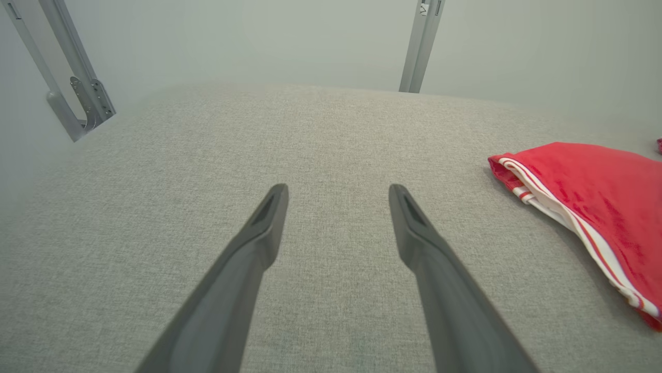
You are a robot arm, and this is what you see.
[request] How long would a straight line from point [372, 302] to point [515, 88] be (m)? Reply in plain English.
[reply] Taking depth into account, point [372, 302] and point [515, 88] are 0.88 metres apart.
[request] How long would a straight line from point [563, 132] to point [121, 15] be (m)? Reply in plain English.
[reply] Taking depth into account, point [563, 132] and point [121, 15] are 0.95 metres apart.
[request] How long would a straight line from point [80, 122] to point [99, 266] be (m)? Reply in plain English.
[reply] Taking depth into account, point [80, 122] and point [99, 266] are 0.84 metres apart.
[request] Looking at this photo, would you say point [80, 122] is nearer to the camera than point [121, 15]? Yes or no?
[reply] no
